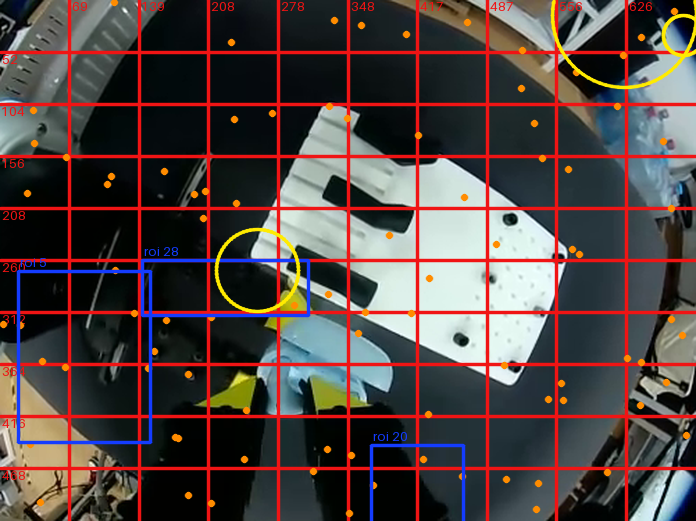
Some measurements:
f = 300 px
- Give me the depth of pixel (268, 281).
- about 11.7cm
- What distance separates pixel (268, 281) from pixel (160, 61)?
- about 30.6cm
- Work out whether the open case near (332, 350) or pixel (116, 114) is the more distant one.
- pixel (116, 114)
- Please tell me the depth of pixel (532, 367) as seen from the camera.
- about 26.6cm
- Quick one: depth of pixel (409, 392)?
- about 25.4cm
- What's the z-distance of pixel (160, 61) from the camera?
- about 22.2cm
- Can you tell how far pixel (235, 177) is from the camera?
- about 23.6cm
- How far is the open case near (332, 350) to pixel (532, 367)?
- about 28.1cm
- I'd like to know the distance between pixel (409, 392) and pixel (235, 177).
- about 25.2cm
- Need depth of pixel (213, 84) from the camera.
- about 23.0cm
